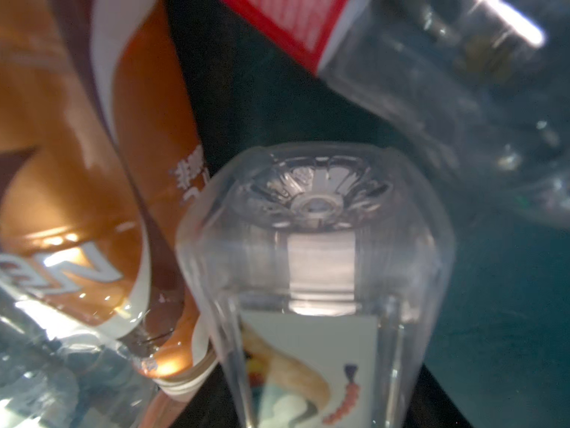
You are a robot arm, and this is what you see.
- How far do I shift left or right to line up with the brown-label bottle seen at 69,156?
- 46 millimeters to the left, approximately.
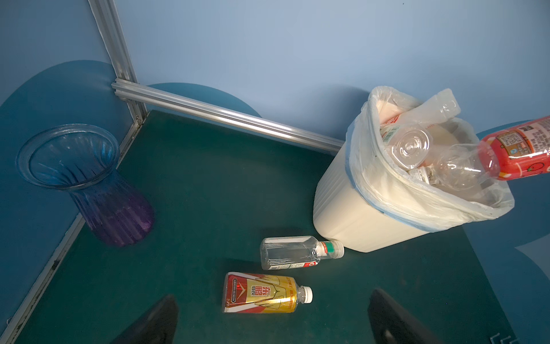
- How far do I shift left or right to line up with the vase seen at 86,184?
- 241 millimeters to the left, approximately.
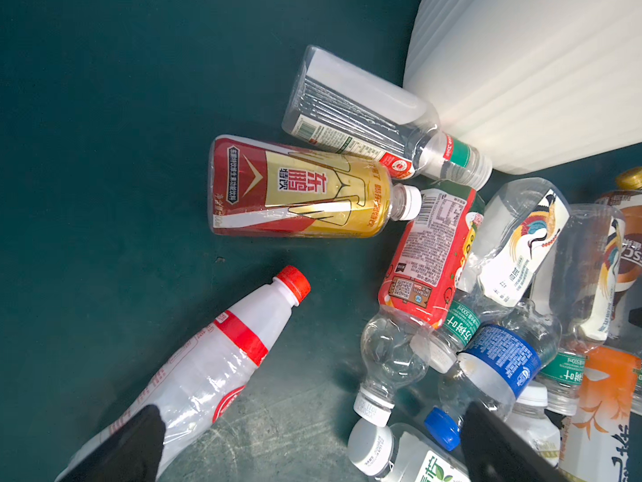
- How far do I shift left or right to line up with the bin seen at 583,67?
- 175 millimeters to the right, approximately.
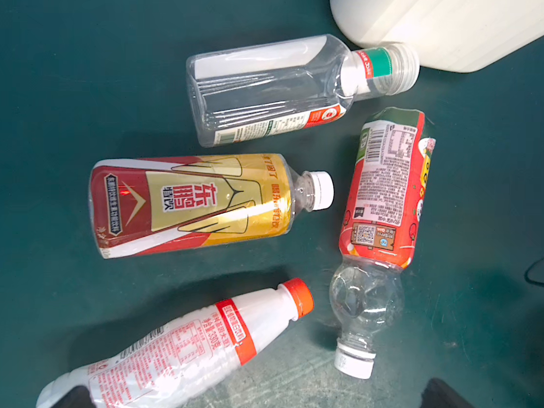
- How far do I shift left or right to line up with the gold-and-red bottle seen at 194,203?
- 40 millimeters to the left, approximately.
